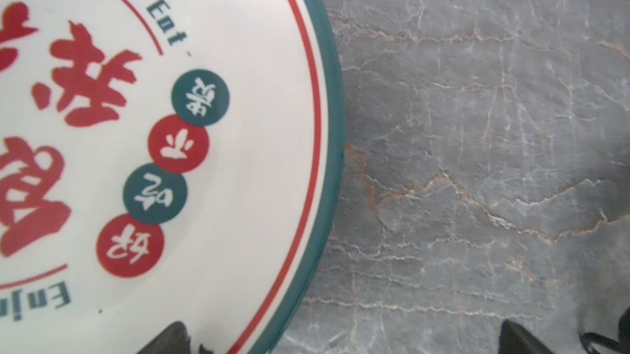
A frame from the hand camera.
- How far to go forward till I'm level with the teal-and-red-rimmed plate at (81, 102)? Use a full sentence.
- The fingertips would draw level with the teal-and-red-rimmed plate at (81, 102) after a forward move of 3.6 centimetres.
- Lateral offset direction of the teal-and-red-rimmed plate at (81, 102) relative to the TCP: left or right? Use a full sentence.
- Aligning the TCP with the teal-and-red-rimmed plate at (81, 102) requires a shift to the left.
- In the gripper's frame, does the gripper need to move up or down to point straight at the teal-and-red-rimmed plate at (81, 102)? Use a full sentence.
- To aim directly at the teal-and-red-rimmed plate at (81, 102), the end effector must shift, in its own frame, up.
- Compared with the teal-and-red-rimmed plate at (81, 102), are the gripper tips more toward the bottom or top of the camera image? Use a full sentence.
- The gripper tips are nearer the bottom of the camera image than the teal-and-red-rimmed plate at (81, 102).
